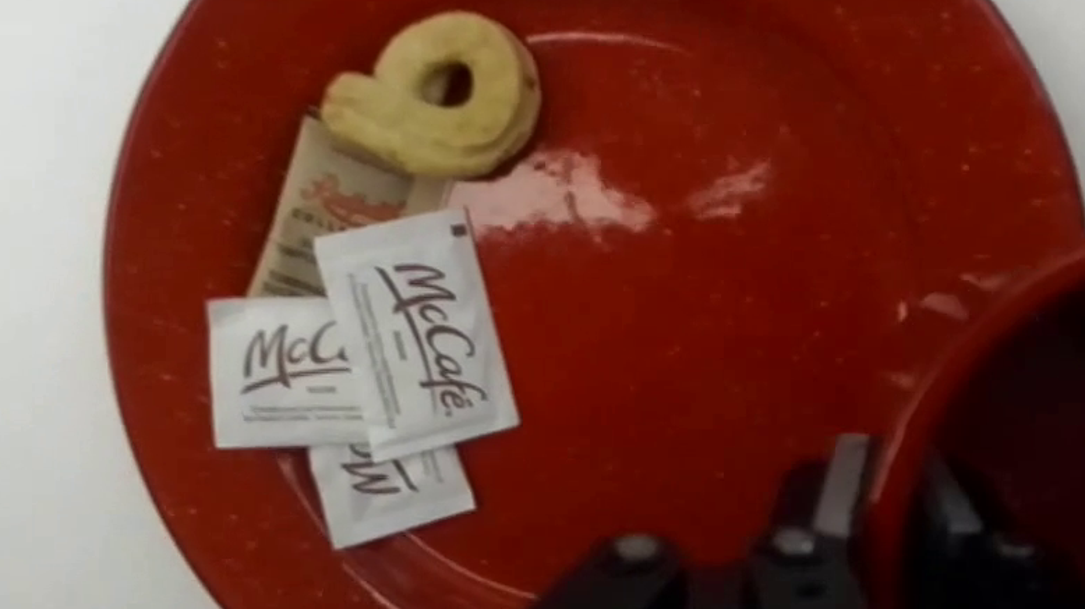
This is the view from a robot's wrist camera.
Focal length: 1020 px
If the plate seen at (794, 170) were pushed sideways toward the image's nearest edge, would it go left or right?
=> Right
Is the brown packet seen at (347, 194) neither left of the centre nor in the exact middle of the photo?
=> No
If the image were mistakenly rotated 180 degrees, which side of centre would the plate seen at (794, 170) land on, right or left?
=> Left
